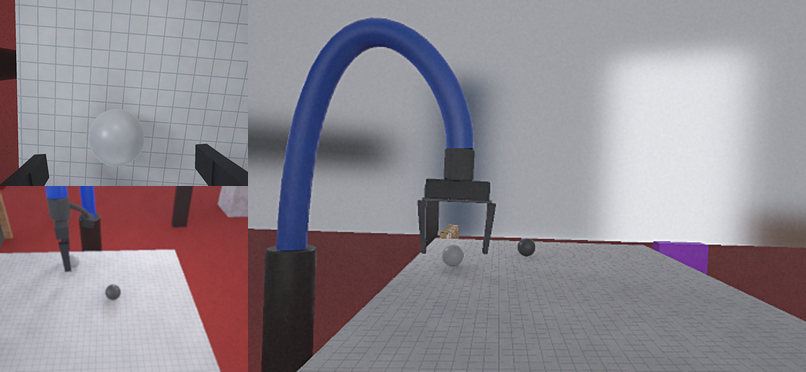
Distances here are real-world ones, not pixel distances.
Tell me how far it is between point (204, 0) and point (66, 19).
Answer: about 11.3 cm
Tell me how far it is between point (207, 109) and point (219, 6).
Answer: about 8.6 cm
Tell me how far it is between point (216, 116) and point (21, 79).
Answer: about 17.5 cm
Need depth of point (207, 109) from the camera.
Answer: about 15.0 cm
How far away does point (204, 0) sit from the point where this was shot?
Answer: about 13.5 cm
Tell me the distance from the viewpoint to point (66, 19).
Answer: about 13.3 cm
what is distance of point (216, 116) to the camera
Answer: about 15.1 cm
